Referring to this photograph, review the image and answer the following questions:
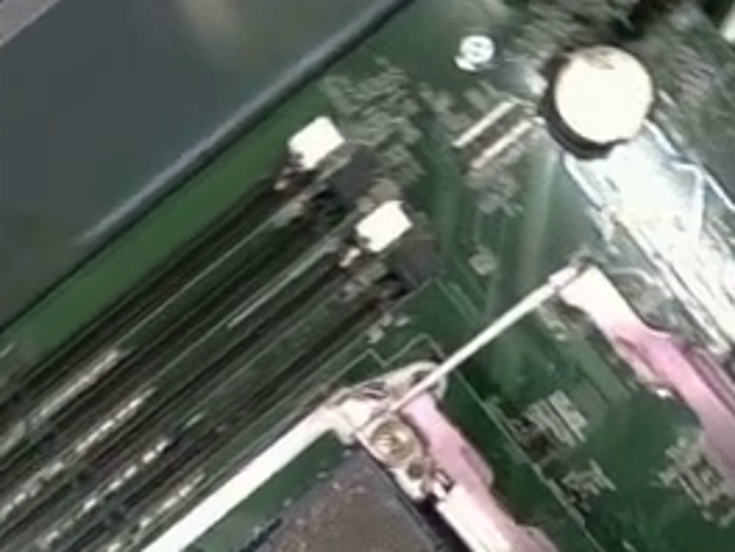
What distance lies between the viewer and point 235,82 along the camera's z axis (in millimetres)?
207

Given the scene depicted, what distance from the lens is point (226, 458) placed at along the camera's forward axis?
226 mm

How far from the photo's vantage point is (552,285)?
0.233m

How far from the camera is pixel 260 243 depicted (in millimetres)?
229

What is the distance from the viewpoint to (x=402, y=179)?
0.234m

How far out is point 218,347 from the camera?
0.742ft

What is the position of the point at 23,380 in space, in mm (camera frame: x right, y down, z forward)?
(-69, 21, 224)

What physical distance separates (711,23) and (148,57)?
13.0 cm

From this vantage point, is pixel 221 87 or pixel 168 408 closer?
pixel 221 87

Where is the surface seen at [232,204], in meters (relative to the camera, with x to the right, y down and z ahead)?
(-0.027, -0.014, 0.228)

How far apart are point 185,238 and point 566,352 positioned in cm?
8.2

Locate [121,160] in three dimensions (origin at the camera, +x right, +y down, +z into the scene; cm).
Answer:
(-4.3, -2.0, 19.8)

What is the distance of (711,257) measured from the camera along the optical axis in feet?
0.769

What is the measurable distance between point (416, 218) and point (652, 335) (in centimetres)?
5.6

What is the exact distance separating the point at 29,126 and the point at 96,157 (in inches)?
1.22

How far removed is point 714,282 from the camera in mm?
234

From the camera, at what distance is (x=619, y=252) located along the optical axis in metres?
0.234

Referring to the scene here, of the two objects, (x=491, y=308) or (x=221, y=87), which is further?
(x=491, y=308)

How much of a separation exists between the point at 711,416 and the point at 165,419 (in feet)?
0.375

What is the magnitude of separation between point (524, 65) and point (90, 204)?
94 millimetres
